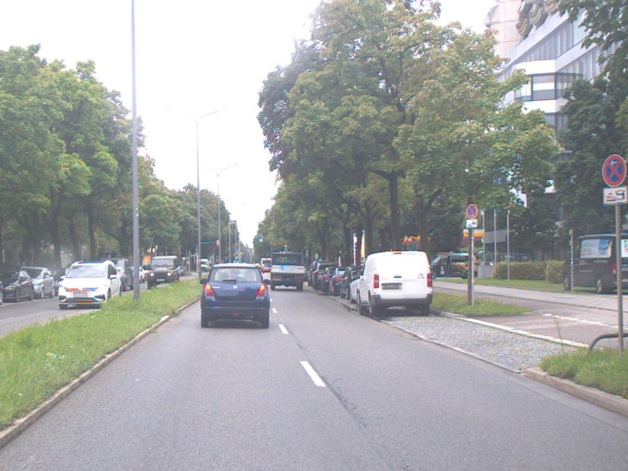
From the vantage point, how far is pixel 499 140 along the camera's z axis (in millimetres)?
29760

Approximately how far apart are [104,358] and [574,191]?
4776cm

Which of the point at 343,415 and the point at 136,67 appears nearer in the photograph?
the point at 343,415

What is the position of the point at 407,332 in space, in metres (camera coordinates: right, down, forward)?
(2.22, 2.23, 22.36)

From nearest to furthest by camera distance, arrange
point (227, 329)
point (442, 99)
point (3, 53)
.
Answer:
point (227, 329) < point (442, 99) < point (3, 53)

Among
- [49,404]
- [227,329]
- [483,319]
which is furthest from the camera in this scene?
[483,319]

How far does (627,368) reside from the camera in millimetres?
11584

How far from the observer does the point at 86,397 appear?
10.1m

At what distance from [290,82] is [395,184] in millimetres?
6902

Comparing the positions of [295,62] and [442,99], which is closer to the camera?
[442,99]

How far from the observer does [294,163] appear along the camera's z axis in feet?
150

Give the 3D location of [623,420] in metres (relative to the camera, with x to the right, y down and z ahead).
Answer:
(3.14, 1.81, 9.69)

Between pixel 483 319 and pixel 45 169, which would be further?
pixel 45 169

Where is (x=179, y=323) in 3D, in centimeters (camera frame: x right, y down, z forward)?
(-350, 217, 2369)

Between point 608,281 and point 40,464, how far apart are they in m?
32.5

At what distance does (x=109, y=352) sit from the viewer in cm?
1395

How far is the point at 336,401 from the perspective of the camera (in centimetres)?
1047

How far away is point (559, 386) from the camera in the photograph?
39.7ft

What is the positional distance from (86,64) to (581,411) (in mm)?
52072

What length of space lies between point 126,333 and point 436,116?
15.9m

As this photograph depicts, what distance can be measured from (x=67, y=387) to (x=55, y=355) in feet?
2.94

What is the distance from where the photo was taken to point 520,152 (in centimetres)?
2741

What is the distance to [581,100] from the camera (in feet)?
188
